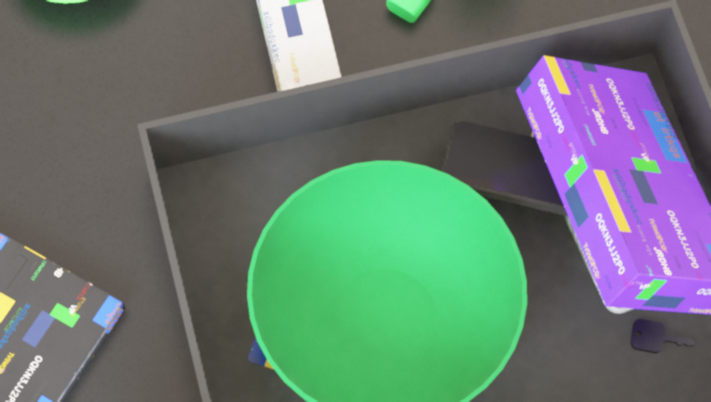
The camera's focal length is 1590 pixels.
**Find the distance between the spot at 608,399 and the camera. In centimetres, please. Roughly is fine.**
112

**Looking at this photo, what's the depth of the bowl at pixel 386,287? In centimetres, please. Roughly is fine.**
115

**The key at pixel 653,337 is less than 50 cm from camera, true? True or false?**
false

**Camera distance of the box at pixel 623,184? In centimetres, please. Roughly is fine.**
107

**The spot at 378,219: more than 200 cm from the lens or not? True or false?**
false

**distance camera the spot at 615,295
In centimetres, please. Roughly is fine.**
104

**Measure the straight-line distance from the bowl at pixel 386,287 to the key at pixel 653,337. In centimetres, please. Roughly is fine.**
19

